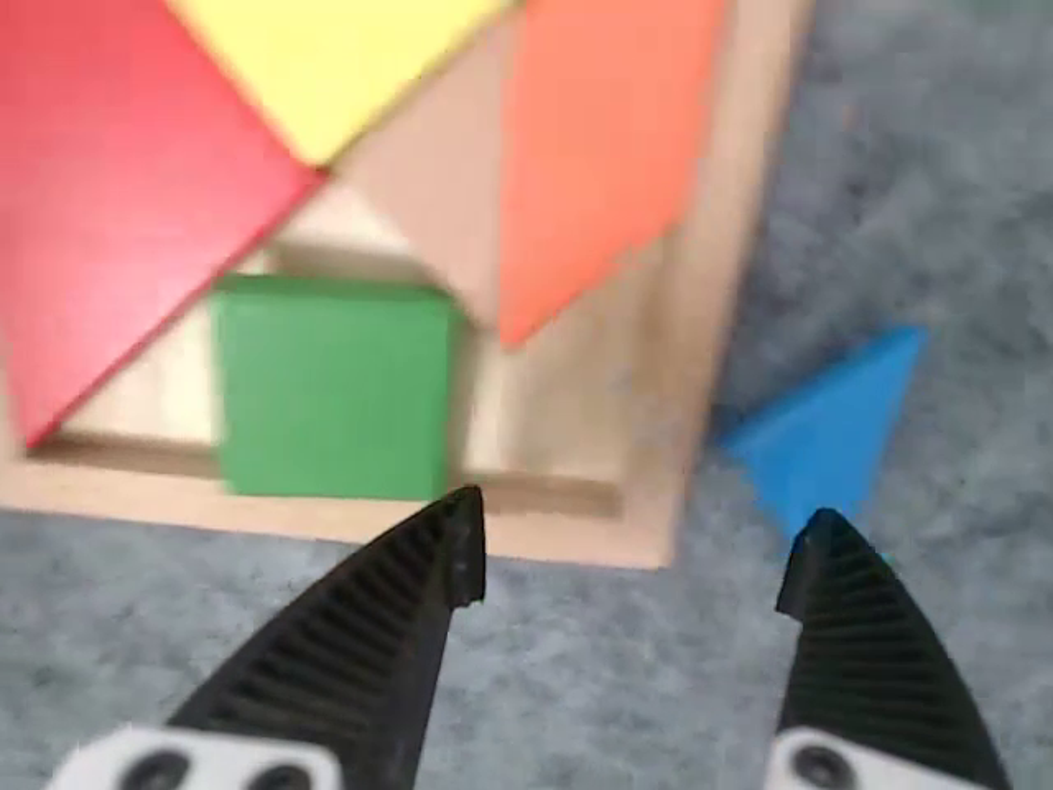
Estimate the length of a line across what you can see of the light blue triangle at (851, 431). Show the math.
Physical size ≈ 2.0 cm
Endpoints: (816, 376), (875, 470)
Size in pixels = √((875 - 816)² + (470 - 376)²) = 111 px
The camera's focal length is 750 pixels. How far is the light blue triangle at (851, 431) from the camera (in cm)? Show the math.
Depth = focal length · physical size / size in pixels = 750 · 2.0 / 111 = 13.5 cm
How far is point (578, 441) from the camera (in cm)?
13.3
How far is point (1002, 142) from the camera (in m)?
0.114
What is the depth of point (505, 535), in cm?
13.3
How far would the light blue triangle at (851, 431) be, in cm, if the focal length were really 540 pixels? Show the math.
Depth = focal length · physical size / size in pixels = 540 · 2.0 / 111 = 9.7 cm
